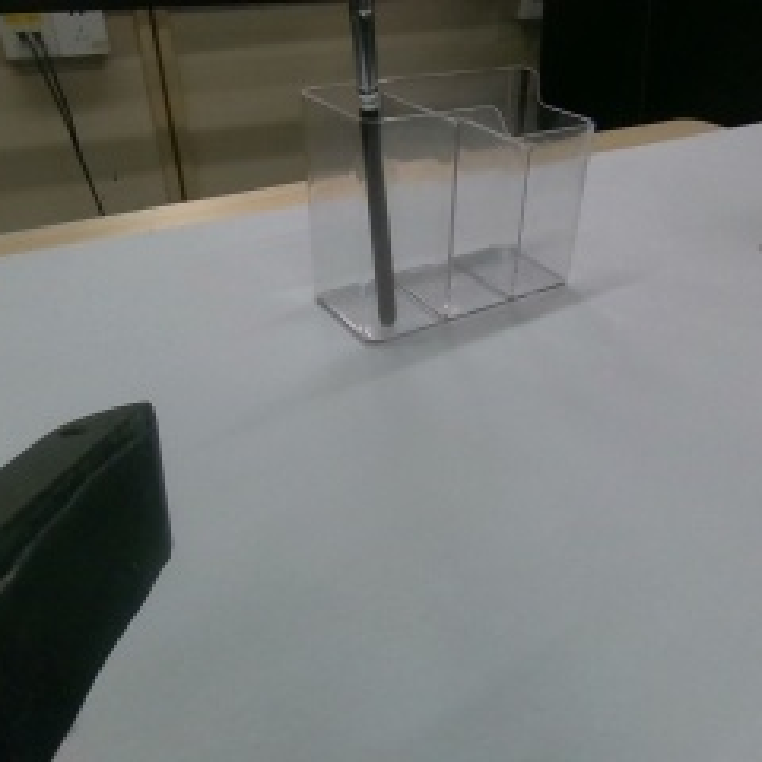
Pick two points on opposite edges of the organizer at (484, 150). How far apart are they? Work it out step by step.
Actual span ≈ 13.1 cm
Edge pixels: (312, 215), (581, 192)
Span in the image = √((581 − 312)² + (215 − 192)²) = 270 px
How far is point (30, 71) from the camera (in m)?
1.208
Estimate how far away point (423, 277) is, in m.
0.310
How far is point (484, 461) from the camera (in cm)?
25.4
